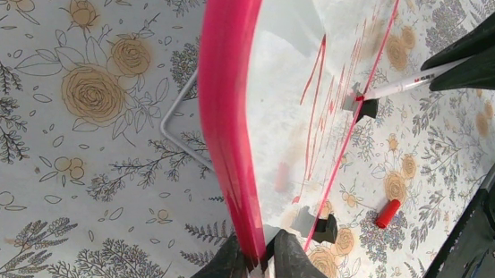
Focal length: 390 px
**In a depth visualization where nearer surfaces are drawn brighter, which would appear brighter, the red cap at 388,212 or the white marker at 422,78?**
the white marker

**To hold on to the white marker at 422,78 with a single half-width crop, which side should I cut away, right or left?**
left

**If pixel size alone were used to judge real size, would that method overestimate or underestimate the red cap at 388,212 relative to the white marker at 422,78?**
underestimate

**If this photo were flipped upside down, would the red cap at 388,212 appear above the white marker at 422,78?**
yes

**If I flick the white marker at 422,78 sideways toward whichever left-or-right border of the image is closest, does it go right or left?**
right

